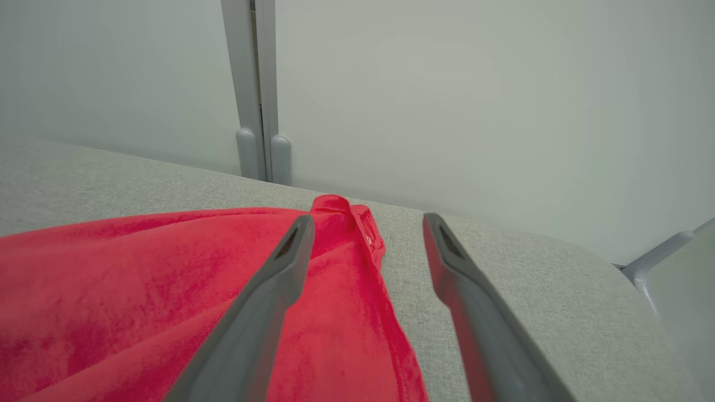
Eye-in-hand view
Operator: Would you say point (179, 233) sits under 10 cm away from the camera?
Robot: No.
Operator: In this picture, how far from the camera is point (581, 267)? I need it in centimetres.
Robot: 31.3 cm.
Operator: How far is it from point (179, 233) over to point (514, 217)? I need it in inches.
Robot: 26.4 in.
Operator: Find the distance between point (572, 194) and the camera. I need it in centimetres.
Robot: 59.6 cm.
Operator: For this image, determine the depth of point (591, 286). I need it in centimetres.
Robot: 29.5 cm.
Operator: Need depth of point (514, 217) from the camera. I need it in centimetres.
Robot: 65.5 cm.
